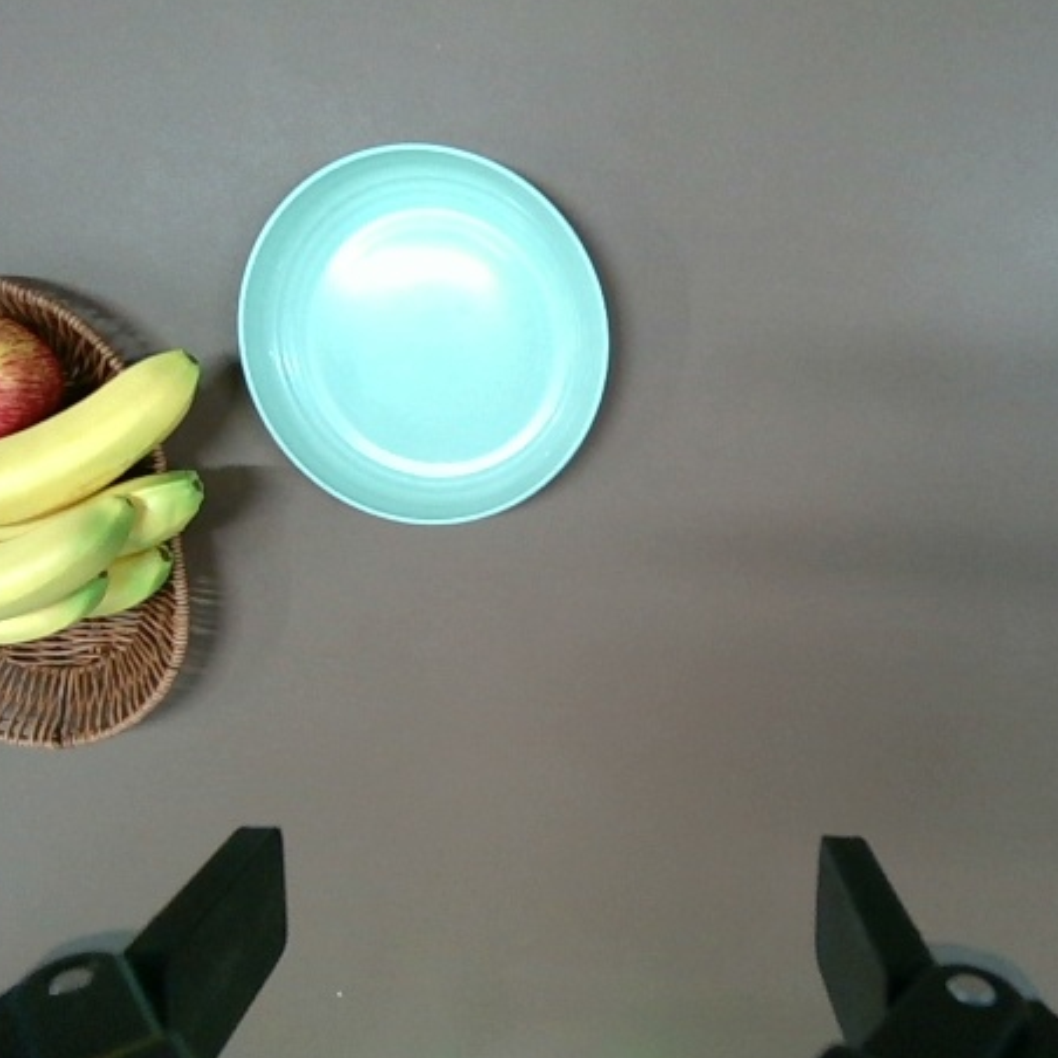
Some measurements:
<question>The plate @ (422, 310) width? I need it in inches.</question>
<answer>Roughly 7.7 in</answer>
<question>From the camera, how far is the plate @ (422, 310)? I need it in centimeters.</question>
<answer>Roughly 49.4 cm</answer>
